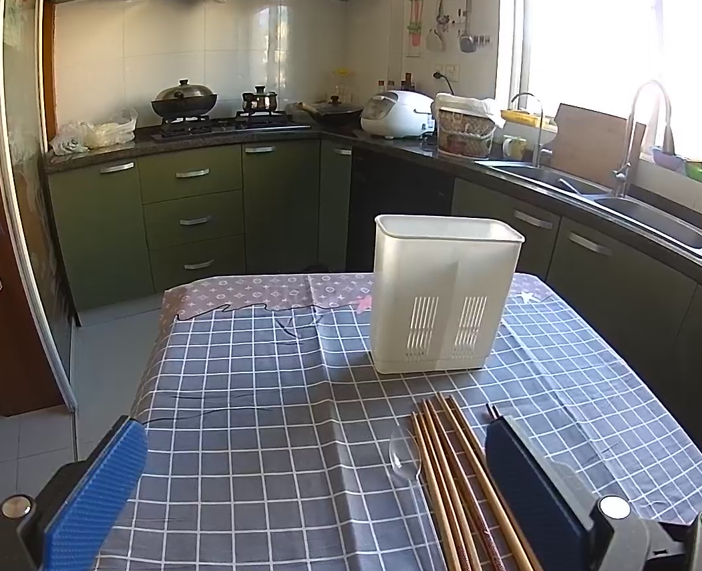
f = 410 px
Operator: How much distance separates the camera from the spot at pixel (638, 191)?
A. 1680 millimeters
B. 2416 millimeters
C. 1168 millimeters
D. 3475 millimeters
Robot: C
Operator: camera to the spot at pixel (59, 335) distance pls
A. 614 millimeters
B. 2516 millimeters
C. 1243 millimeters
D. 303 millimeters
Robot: C
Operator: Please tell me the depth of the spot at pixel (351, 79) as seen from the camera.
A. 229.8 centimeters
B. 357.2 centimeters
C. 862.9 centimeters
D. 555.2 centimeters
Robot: A
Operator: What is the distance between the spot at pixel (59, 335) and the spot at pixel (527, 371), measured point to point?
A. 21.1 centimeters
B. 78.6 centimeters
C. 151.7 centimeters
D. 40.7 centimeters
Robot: C
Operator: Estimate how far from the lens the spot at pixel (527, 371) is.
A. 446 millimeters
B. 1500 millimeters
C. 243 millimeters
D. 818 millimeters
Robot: A
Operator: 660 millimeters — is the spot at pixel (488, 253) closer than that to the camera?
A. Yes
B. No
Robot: A
